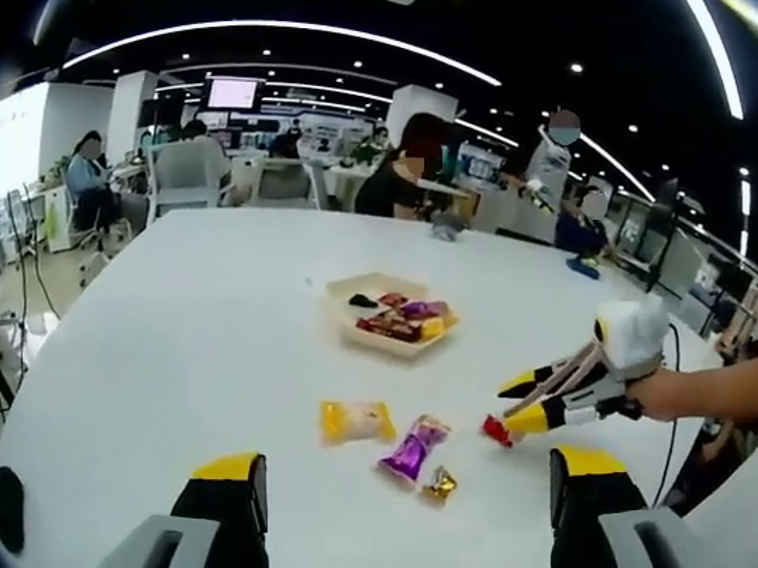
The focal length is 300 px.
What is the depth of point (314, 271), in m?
0.578
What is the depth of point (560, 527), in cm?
6.6
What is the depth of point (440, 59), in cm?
293.6
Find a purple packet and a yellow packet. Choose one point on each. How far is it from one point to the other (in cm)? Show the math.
Purple packet: pixel (427, 433), depth ≈ 28.4 cm
Yellow packet: pixel (343, 420), depth ≈ 27.7 cm
Gap across the image ≈ 8.5 cm
Depth gap = 28.4 − 27.7 = 0.7 cm
Straight-line distance = √(gap across the image² + depth gap²) = √(8.5² + 0.7²) = 8.5 cm
